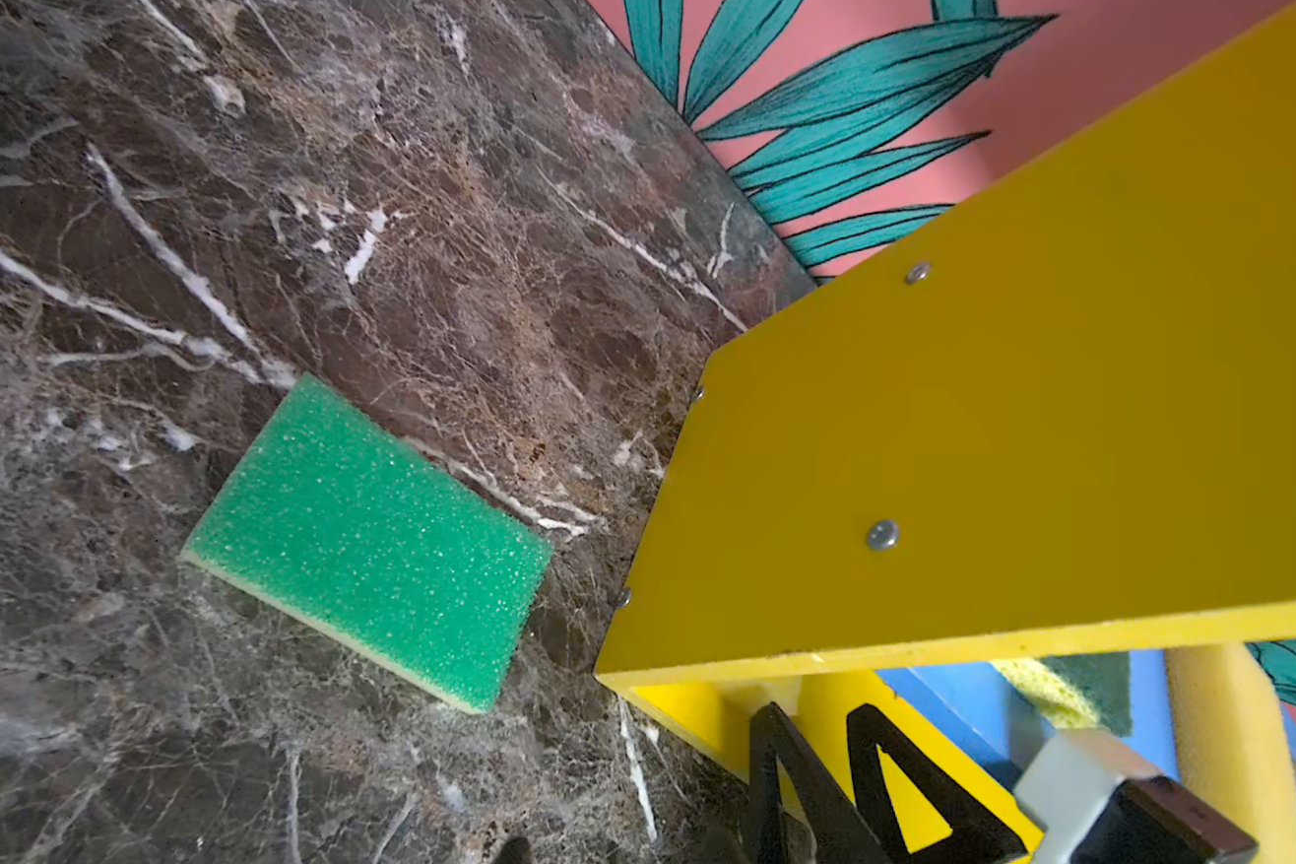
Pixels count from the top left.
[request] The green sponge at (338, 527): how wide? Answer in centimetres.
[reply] 7
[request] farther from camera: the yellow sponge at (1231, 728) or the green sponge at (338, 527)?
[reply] yellow sponge
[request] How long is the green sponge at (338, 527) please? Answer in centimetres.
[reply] 11
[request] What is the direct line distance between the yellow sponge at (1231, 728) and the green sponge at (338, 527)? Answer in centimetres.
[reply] 39
